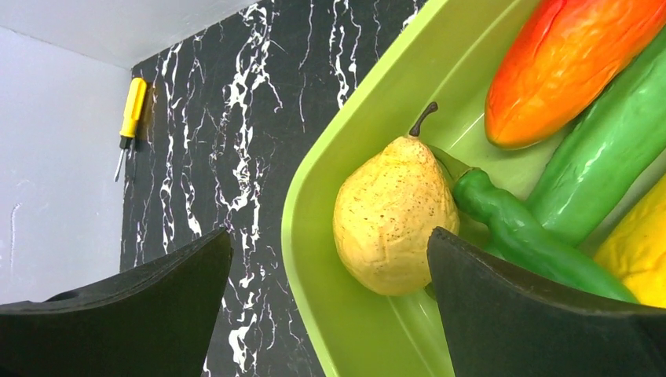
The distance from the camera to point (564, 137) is 0.181 m.
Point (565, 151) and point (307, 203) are 0.136 m apart.
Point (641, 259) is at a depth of 0.135 m.
